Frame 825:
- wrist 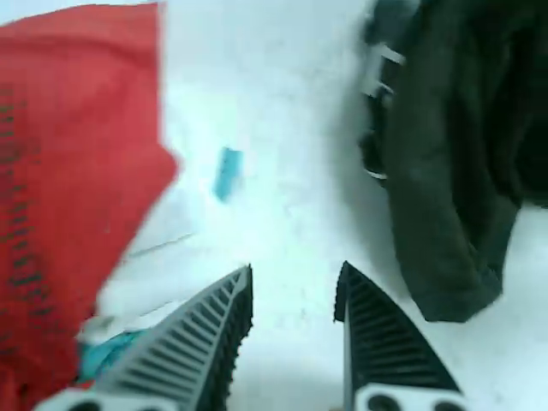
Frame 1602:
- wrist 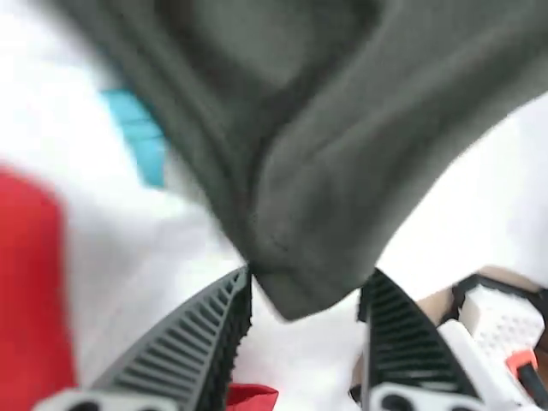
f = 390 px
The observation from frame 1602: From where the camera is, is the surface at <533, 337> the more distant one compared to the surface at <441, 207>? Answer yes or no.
yes
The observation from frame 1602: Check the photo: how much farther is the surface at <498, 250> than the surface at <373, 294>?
10.7 centimetres
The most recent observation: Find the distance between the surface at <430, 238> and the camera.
20.3 centimetres
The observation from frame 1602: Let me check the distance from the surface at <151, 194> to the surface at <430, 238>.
14.2 centimetres
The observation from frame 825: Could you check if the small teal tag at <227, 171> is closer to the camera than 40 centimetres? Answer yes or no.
yes
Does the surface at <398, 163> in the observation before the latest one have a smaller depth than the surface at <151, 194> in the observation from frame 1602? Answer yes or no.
no
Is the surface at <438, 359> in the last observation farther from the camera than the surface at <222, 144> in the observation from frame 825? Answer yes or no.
no
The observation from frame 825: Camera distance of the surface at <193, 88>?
25.4 centimetres
